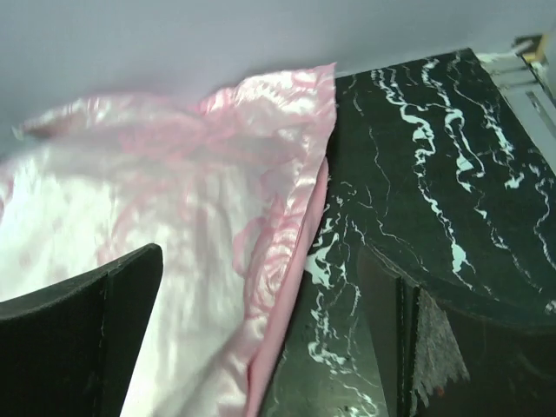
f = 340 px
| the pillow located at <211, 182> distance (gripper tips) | 181 mm |
